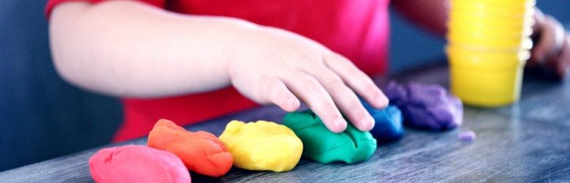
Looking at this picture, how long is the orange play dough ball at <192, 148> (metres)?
It comes to about 0.048 metres.
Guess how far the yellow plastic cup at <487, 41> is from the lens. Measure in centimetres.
71.5 centimetres.
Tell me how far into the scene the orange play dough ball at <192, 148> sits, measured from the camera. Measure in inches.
Roughly 22.5 inches from the viewpoint.
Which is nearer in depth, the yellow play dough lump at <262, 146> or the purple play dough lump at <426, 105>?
the yellow play dough lump
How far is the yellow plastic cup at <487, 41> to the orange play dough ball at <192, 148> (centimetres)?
Somewhere around 25.0 centimetres.
